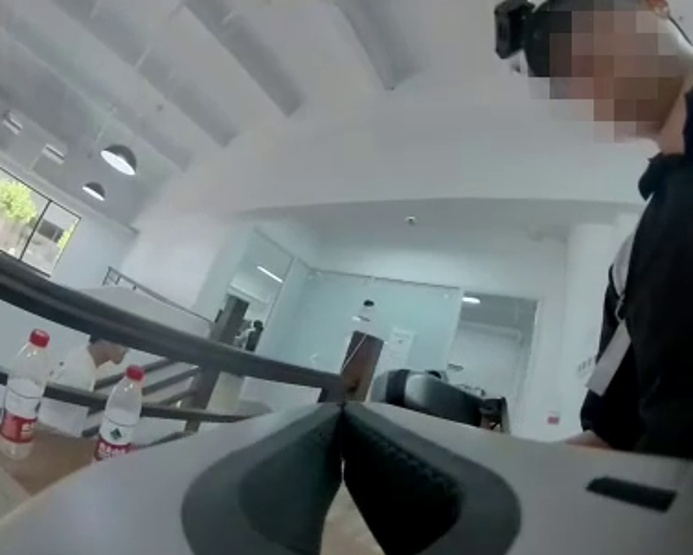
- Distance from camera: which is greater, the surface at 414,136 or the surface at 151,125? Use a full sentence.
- Of the pair the surface at 414,136 and the surface at 151,125, the one farther out is the surface at 151,125.
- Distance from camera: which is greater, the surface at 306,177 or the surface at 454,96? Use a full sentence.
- Of the pair the surface at 306,177 and the surface at 454,96, the one farther out is the surface at 306,177.
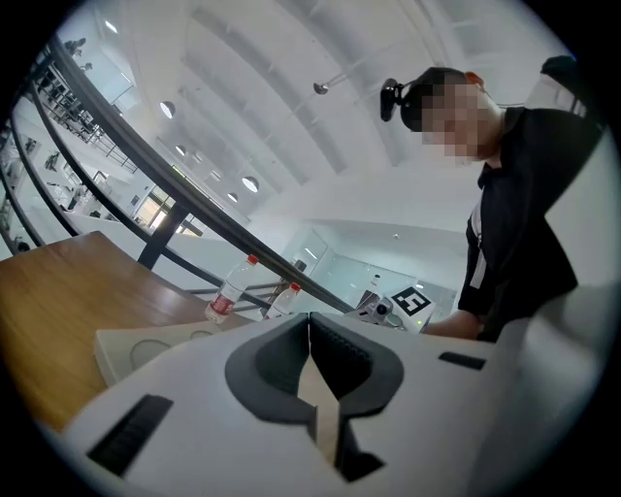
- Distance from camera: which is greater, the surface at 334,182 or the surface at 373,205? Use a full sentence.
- Of the pair the surface at 334,182 and the surface at 373,205, the one farther out is the surface at 334,182.
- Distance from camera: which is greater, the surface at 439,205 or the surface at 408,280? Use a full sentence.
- Of the pair the surface at 439,205 and the surface at 408,280, the one farther out is the surface at 408,280.
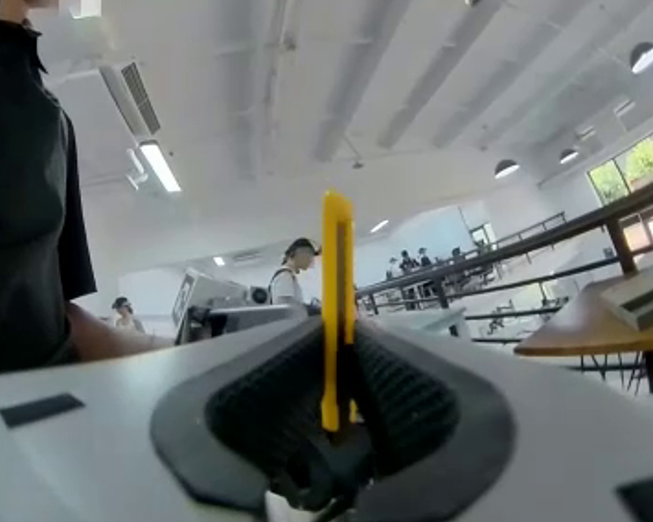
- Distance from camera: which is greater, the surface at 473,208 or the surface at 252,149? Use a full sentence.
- Of the pair the surface at 473,208 and the surface at 252,149, the one farther out is the surface at 473,208.
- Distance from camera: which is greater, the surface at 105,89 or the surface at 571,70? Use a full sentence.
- Of the pair the surface at 105,89 and the surface at 571,70, the one farther out is the surface at 571,70.
